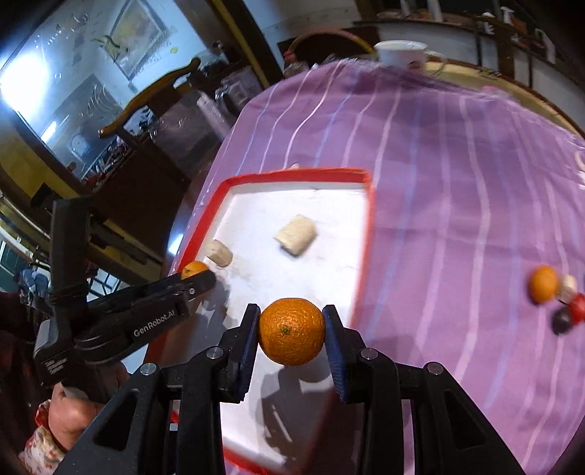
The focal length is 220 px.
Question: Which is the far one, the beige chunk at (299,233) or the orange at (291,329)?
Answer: the beige chunk

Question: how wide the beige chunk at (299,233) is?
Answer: 3.8 cm

